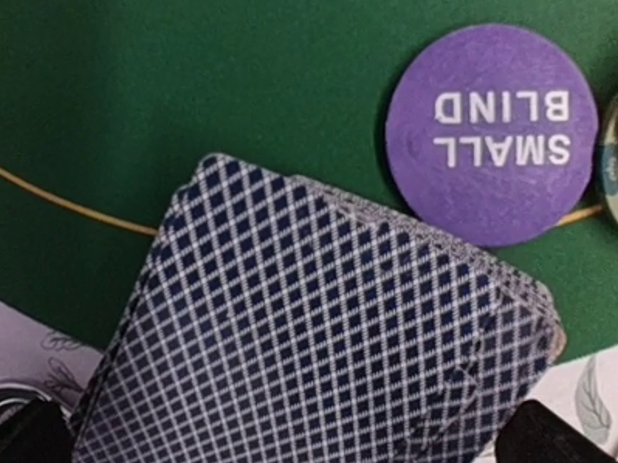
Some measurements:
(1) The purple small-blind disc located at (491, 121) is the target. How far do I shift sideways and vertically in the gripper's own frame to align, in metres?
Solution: 0.042 right and 0.052 up
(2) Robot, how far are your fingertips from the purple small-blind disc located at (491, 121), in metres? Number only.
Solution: 0.075
